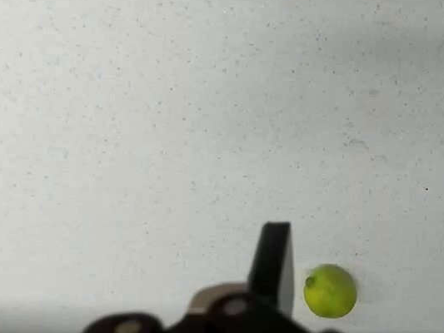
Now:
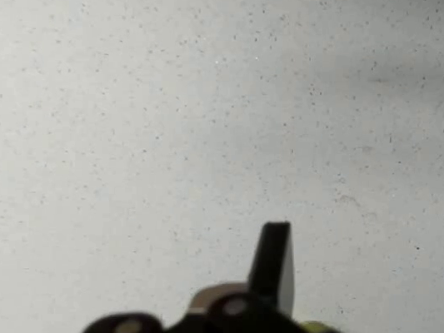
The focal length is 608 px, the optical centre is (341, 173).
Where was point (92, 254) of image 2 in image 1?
[115, 206]
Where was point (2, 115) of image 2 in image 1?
[23, 73]
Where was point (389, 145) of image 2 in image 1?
[395, 87]
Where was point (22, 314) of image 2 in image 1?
[52, 266]
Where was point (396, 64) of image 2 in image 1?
[399, 6]
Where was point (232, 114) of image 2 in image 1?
[242, 63]
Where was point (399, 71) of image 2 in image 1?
[401, 13]
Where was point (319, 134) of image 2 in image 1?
[326, 79]
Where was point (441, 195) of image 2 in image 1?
out of view
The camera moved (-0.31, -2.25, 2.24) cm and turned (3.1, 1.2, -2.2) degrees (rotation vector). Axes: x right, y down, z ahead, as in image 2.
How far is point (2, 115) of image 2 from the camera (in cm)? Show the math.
Same point in image 1: (23, 73)
Lens distortion: small
Without the rotation = (23, 73) rotated by (-3.1, -1.2, 2.2) degrees = (13, 93)
Parallax in y = 93 - 115 = -22 px
Pixels from centre = 93 - 173 = -80 px
Depth = (focal length × move down - pixels from centre × move ahead) / parallax = (608 × (-2.25) - (-80) × 2.24) / (-22) = (-1368 - (-179.2)) / (-22) = -1188.8 / (-22) = 54.0 cm
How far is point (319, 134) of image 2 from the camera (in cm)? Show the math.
Same point in image 1: (326, 79)
Lens distortion: small
Without the rotation = (326, 79) rotated by (-3.1, -1.2, 2.2) degrees = (316, 112)
Parallax in y = 112 - 134 = -22 px
Pixels from centre = 112 - 173 = -61 px
Depth = (focal length × move down - pixels from centre × move ahead) / parallax = (608 × (-2.25) - (-61) × 2.24) / (-22) = (-1368 - (-136.64)) / (-22) = -1231.36 / (-22) = 56.0 cm
